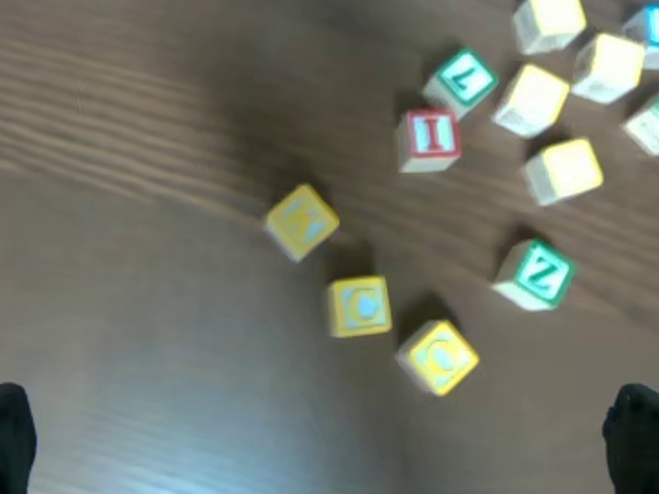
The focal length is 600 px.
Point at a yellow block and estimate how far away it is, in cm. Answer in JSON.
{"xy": [360, 307], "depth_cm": 32.9}
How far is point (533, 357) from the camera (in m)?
0.36
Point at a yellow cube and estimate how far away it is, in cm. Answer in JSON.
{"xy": [300, 221], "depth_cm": 33.5}
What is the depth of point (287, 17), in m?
0.39
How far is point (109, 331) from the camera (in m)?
0.34
